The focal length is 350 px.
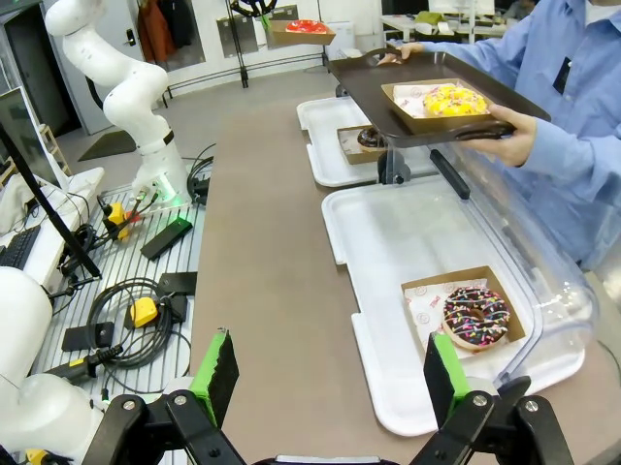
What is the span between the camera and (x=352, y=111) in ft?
3.140

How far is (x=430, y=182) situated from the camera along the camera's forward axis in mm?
670

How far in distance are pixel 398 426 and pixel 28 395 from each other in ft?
1.449

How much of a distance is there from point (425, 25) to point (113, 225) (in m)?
2.905

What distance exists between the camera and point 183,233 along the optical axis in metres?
0.913

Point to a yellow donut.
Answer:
(453, 98)

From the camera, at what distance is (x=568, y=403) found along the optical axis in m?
0.337

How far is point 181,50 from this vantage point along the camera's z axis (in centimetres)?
357.4

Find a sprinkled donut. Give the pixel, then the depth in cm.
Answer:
(474,317), 41.8 cm

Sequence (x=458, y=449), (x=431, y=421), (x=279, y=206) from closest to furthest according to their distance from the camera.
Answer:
(x=458, y=449) → (x=431, y=421) → (x=279, y=206)

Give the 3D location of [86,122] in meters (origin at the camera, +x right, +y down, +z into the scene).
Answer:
(-2.908, -1.533, 3.731)

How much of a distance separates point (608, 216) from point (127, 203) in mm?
1244

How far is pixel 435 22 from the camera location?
8.408 feet

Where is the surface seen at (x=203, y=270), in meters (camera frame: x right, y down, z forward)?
(-0.192, 0.053, 0.603)

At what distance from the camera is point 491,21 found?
2926 millimetres

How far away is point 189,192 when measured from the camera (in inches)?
39.88

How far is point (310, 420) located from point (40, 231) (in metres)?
1.071

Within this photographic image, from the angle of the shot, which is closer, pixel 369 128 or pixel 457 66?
pixel 457 66
